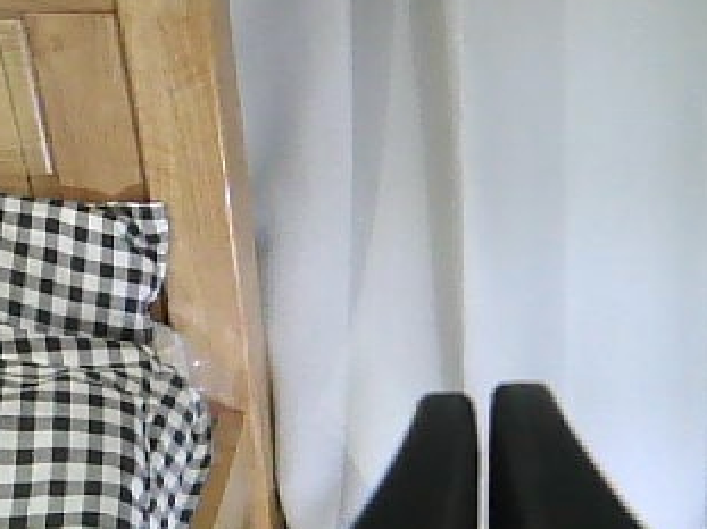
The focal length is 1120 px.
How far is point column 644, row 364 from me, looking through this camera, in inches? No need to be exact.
39 inches
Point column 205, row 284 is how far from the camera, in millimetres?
895 millimetres
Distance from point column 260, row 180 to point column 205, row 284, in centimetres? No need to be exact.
11 centimetres
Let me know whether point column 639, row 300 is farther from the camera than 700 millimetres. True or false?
true
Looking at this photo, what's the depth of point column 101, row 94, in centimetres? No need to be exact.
83 centimetres
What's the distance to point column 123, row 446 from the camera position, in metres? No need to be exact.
0.74 metres
